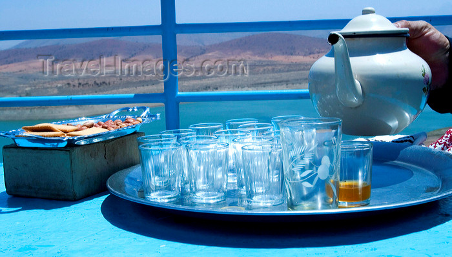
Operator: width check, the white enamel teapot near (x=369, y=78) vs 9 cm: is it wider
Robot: yes
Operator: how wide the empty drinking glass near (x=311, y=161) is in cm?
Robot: around 7.0 cm
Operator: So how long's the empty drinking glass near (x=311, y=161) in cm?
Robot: around 11.3 cm
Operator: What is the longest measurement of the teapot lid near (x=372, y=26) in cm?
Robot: around 10.4 cm
